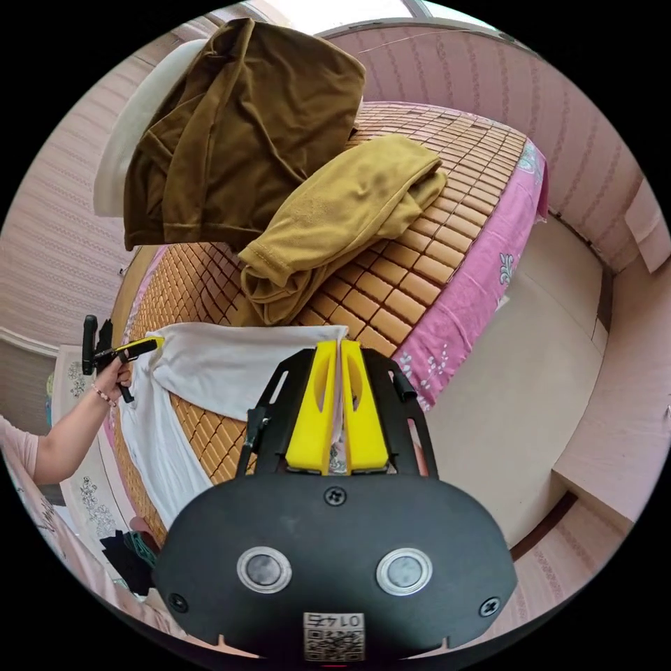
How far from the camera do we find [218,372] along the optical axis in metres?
0.29

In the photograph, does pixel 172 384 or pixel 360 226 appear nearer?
pixel 360 226

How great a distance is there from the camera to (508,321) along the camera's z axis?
654 mm

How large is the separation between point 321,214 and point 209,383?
0.32 m

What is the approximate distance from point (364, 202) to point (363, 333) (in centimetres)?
15.4

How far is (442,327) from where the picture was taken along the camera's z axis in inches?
8.02

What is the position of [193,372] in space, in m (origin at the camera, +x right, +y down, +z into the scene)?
(-0.282, 0.061, 0.322)

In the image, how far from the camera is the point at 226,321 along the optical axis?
1.064ft

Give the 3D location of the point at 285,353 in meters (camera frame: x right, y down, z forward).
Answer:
(-0.067, 0.015, 0.253)

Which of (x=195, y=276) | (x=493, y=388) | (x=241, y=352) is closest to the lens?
(x=241, y=352)

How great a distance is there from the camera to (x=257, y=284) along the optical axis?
0.23 m

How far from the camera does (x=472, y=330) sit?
210 mm

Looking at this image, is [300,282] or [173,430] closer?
[300,282]

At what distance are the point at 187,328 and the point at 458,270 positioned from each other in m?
0.49

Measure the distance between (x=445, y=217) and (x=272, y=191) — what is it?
23.6 centimetres

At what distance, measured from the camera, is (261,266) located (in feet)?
0.57

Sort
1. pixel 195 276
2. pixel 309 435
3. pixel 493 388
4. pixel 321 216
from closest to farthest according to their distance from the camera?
pixel 309 435
pixel 321 216
pixel 195 276
pixel 493 388

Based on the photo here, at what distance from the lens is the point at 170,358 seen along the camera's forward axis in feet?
1.19

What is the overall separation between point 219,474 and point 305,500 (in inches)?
14.38

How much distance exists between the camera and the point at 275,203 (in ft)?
0.72

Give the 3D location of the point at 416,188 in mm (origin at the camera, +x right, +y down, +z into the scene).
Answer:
(109, -208, 203)

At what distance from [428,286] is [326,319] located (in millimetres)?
133
